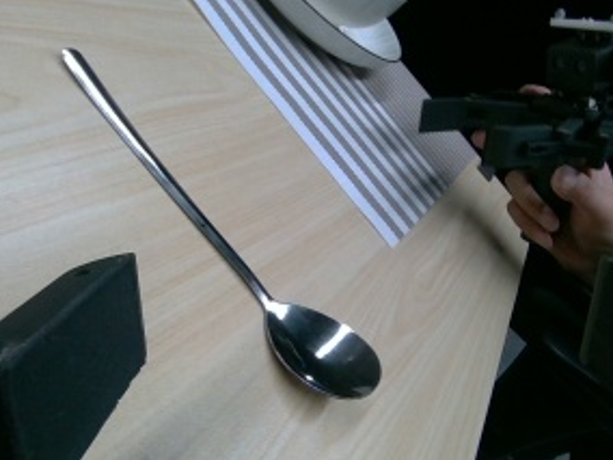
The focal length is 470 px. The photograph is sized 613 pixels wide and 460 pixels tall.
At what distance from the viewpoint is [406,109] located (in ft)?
1.476

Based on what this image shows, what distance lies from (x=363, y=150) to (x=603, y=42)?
174 mm

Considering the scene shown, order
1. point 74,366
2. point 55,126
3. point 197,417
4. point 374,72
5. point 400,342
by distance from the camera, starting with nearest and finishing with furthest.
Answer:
point 74,366
point 197,417
point 55,126
point 400,342
point 374,72

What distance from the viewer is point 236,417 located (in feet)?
0.508

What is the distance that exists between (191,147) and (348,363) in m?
0.119

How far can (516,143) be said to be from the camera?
273 mm

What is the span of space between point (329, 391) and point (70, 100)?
0.494 feet

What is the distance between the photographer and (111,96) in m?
0.204

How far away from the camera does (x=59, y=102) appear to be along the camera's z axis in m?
0.184

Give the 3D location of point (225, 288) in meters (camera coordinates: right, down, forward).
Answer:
(-0.031, 0.023, 0.184)

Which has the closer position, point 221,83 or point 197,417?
point 197,417

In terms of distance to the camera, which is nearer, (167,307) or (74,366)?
(74,366)

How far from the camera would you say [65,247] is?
152 mm

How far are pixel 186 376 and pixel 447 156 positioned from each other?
367 mm

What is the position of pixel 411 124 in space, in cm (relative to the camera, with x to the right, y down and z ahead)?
(9.8, -9.8, 43.5)

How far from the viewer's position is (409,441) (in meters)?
0.199

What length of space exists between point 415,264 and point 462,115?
13.2 centimetres

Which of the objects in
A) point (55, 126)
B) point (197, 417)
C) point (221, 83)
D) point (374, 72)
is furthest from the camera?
point (374, 72)

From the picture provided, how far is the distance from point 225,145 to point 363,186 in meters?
0.105

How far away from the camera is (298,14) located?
1.141ft

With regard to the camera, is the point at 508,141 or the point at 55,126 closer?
the point at 55,126

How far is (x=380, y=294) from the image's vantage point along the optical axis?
0.248 metres

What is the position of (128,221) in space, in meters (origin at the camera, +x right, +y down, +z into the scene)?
(-0.065, -0.003, 0.173)
